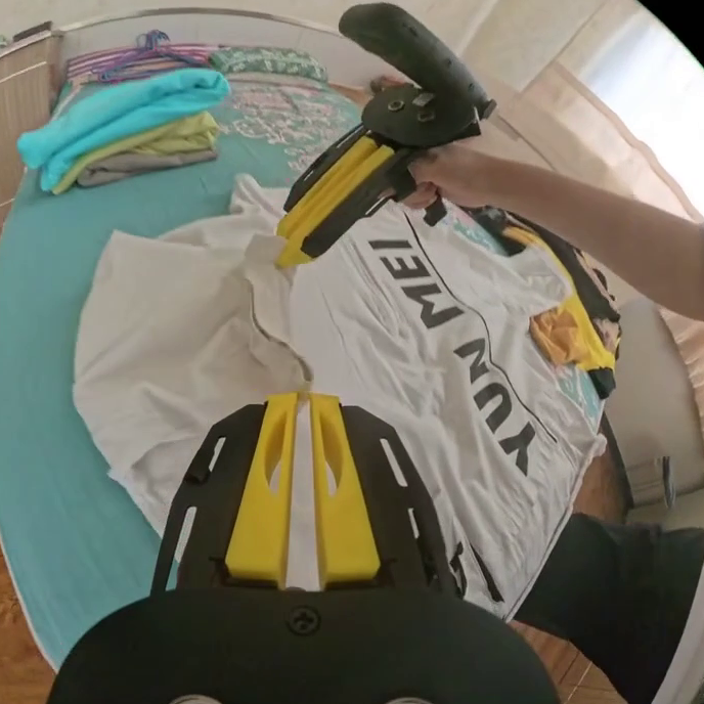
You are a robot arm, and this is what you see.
Query: Quick one: depth of the surface at 541,363? (Unit: cm)
Result: That's 53.8 cm.
Query: Please report the distance between the lens and the surface at 136,325. (Unit: cm)
Result: Somewhere near 25.0 cm.
Query: Find the depth of the surface at 322,420. (Unit: cm)
Result: The camera is 10.6 cm from the surface at 322,420.
Query: If I'm looking through this camera, how far away is the surface at 151,403? (Unit: cm)
Result: Depth: 22.2 cm.
Query: How much larger is the depth of the surface at 512,268 than that of the surface at 465,260? (Unit: cm)
Result: Around 11.0 cm deeper.
Query: Please estimate how far the surface at 151,403 lies from the surface at 322,420. (Unit: cm)
Result: They're about 21.0 cm apart.
